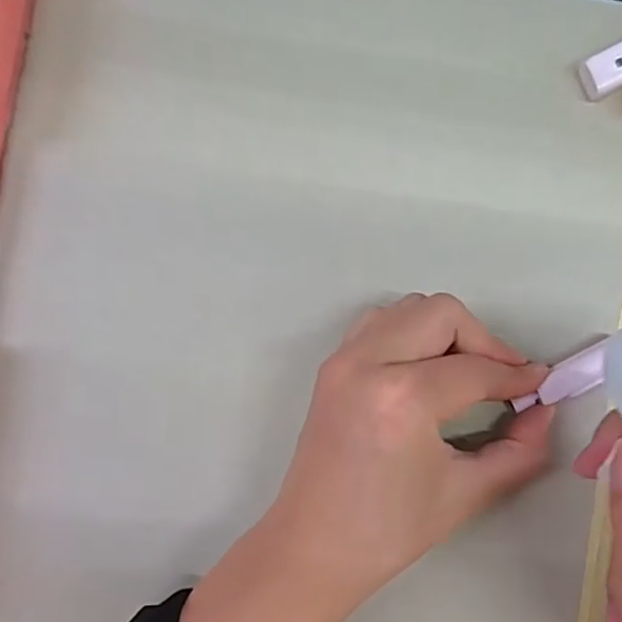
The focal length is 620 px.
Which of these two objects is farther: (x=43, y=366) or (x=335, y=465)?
(x=43, y=366)

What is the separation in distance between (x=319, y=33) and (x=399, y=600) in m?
0.25

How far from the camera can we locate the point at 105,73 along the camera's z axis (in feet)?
0.97

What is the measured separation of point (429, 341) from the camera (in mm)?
221

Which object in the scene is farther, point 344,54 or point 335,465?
point 344,54

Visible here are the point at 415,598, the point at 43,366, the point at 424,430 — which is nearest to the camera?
the point at 424,430

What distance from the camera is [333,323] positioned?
271 millimetres

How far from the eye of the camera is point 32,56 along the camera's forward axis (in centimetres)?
29.7

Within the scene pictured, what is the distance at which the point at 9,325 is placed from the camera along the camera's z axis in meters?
0.28

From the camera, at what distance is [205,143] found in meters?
0.29

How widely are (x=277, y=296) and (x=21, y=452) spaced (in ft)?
0.40

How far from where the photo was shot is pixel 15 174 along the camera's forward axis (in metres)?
0.29

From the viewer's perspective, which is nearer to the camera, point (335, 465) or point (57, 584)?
point (335, 465)

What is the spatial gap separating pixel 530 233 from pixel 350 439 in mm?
133

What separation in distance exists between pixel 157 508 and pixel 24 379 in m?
0.07

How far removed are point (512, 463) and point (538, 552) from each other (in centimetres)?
5.5

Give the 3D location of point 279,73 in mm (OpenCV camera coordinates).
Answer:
(-9, -98, 292)

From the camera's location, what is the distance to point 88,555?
26.6 centimetres

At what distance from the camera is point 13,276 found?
0.29 meters

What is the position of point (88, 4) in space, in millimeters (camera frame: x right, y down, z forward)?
(-84, -120, 298)

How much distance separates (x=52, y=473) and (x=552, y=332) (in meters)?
0.22

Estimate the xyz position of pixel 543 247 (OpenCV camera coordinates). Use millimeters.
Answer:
(106, -27, 269)

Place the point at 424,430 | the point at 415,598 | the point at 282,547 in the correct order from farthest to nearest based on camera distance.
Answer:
the point at 415,598 → the point at 282,547 → the point at 424,430
